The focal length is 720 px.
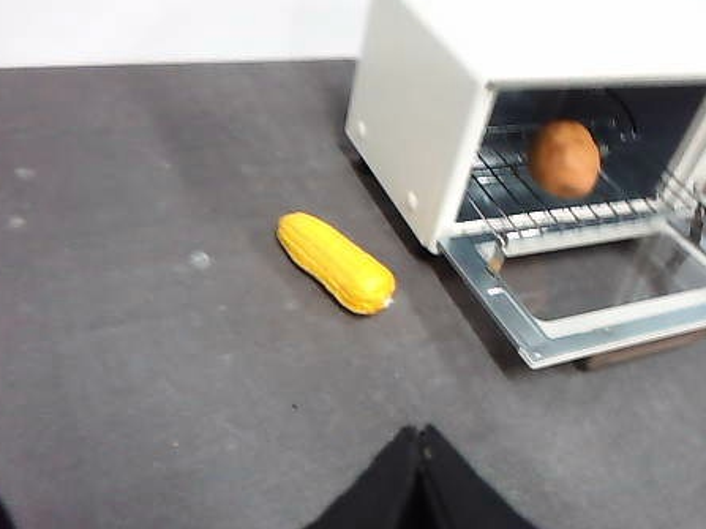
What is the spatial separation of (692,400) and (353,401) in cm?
29.5

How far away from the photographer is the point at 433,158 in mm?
608

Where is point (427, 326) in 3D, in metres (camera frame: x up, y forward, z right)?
(-0.052, 0.605, 0.063)

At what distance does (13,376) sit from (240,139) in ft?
1.166

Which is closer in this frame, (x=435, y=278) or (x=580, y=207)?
(x=435, y=278)

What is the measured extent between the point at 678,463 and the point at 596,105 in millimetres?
424

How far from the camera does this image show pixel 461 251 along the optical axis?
2.049ft

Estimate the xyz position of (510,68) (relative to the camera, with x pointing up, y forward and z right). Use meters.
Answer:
(0.146, 0.535, 0.118)

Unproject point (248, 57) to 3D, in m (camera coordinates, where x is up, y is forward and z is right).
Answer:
(0.253, 0.914, -0.126)

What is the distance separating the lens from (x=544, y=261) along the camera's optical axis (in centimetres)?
69.3

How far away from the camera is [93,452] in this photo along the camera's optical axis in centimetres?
47.0

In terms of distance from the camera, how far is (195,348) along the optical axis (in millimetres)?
549

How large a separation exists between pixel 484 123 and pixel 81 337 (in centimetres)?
34.1

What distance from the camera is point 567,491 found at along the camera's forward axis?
0.498 metres

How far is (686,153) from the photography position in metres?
0.706

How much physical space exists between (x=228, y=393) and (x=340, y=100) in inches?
18.26

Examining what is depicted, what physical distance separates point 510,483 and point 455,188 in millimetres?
244

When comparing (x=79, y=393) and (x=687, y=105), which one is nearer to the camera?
(x=79, y=393)

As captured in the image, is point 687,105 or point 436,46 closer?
point 436,46

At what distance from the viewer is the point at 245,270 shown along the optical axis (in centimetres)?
62.2

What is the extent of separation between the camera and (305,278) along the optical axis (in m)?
0.625

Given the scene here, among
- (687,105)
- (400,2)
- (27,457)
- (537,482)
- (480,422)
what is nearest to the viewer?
(27,457)

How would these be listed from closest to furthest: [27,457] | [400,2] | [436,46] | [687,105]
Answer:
[27,457], [436,46], [400,2], [687,105]
